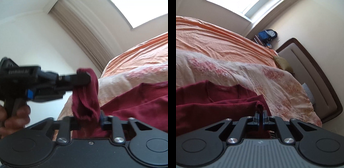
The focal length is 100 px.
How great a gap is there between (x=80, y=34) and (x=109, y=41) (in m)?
0.74

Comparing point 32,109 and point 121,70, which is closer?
point 121,70

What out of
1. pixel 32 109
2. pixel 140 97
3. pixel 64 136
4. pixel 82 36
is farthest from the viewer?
pixel 82 36

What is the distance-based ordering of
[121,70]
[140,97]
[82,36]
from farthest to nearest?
[82,36], [121,70], [140,97]

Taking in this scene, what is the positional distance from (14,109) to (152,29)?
2467mm

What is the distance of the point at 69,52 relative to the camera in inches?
83.82

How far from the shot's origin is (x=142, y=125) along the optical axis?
0.231 feet

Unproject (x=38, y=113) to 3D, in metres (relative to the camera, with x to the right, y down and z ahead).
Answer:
(-0.648, 0.397, 1.217)

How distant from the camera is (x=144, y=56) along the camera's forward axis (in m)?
0.73

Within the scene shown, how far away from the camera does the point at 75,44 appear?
7.833 feet

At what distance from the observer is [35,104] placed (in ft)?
4.05

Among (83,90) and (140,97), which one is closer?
(83,90)

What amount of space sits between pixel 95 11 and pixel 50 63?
1610 mm

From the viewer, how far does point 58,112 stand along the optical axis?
1.42m

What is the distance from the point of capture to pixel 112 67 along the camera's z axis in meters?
1.04

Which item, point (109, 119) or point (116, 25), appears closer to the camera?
point (109, 119)

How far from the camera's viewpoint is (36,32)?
167.8cm

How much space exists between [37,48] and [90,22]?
1350 mm

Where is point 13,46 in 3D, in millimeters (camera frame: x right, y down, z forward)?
(-1219, -651, 1251)

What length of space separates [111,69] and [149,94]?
78.0 centimetres

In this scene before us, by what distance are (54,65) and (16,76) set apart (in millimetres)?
1755

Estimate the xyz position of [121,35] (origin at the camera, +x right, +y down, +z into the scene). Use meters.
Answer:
(0.863, -1.151, 1.959)

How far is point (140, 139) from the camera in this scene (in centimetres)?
5.1
